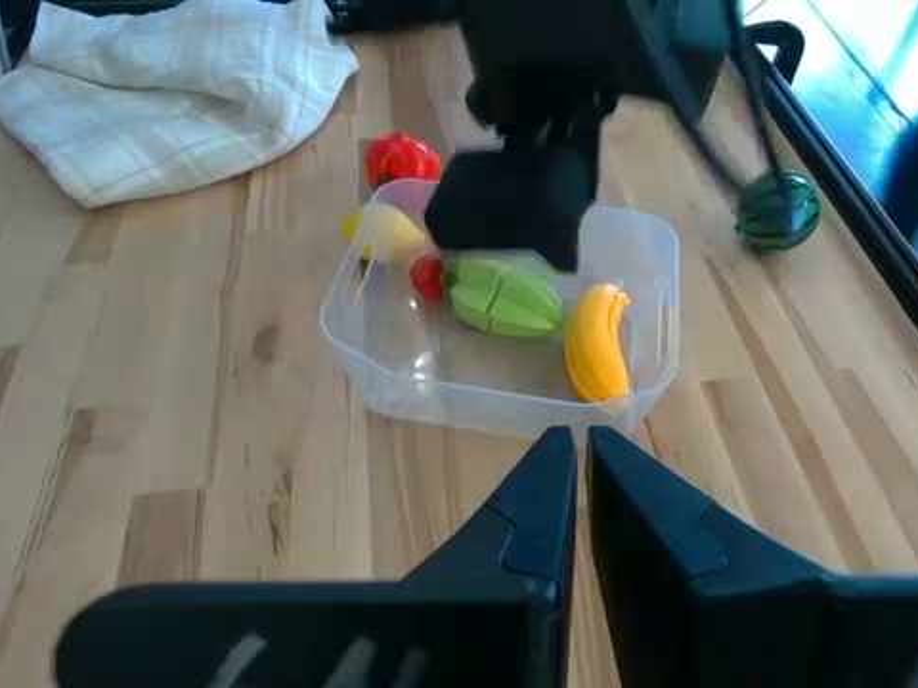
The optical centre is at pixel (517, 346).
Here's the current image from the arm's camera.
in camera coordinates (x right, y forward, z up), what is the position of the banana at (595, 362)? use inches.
(1.8, 15.6, -0.4)
